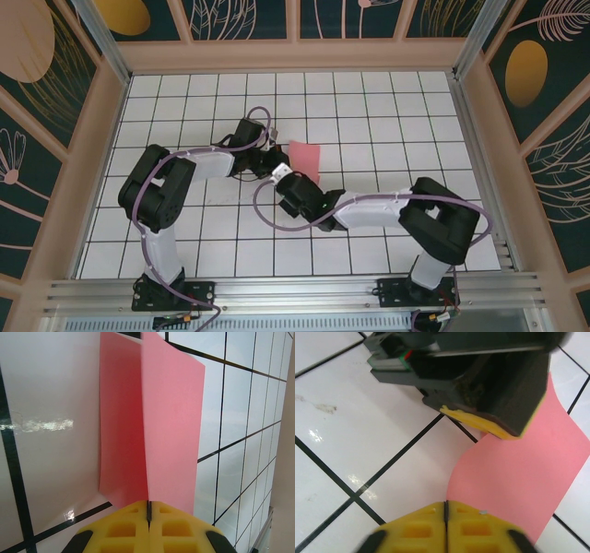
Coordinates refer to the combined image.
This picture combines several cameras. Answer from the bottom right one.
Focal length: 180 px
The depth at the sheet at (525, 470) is 15.7 centimeters.
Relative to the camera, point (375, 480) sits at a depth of 13.2 centimeters.
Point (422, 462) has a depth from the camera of 14.6 centimeters.
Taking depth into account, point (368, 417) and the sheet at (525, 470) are 13.9 centimeters apart.
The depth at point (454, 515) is 7.4 centimeters.
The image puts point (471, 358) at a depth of 6.6 centimeters.
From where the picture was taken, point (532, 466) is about 16.0 centimeters away.
